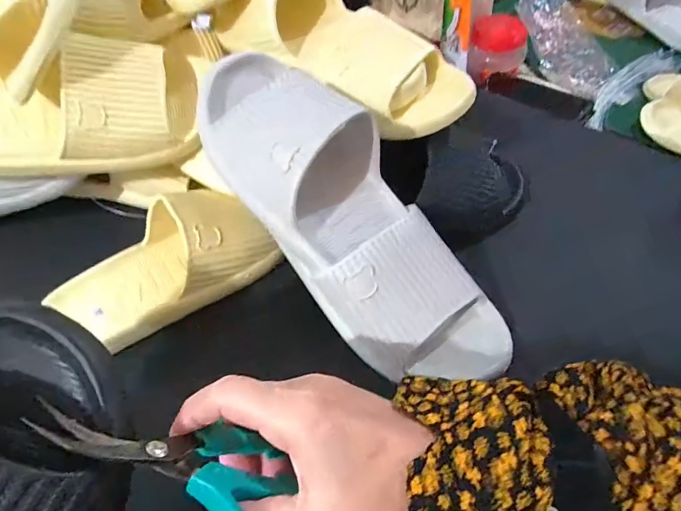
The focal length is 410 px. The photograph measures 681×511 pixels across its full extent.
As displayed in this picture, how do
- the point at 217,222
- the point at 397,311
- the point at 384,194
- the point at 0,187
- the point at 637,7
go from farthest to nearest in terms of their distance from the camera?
the point at 637,7 > the point at 0,187 > the point at 217,222 > the point at 384,194 > the point at 397,311

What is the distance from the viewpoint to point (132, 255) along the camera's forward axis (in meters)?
0.385

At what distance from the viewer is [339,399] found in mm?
194

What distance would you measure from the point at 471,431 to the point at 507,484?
0.024 metres

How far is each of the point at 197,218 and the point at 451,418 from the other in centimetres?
26.1

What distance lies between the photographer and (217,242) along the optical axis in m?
0.353

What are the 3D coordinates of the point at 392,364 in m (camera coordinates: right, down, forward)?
(0.037, 0.078, 0.295)

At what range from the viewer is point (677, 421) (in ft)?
0.686

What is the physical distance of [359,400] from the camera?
205 mm

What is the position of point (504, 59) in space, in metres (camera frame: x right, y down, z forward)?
(0.284, -0.339, 0.711)

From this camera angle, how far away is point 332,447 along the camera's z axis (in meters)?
0.177

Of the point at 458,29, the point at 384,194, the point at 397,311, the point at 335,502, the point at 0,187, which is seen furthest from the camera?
the point at 458,29

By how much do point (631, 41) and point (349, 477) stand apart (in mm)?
1203

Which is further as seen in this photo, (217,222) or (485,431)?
(217,222)

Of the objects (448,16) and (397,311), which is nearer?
(397,311)

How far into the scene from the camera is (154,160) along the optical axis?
14.93 inches

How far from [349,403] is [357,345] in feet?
0.363

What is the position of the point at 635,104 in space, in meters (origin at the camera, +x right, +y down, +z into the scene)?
(0.523, -0.268, 0.730)

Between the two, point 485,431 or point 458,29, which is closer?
point 485,431

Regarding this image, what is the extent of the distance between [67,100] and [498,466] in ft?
1.305

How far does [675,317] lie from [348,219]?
329 mm

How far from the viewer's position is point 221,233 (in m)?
0.359

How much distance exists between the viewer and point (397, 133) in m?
0.354
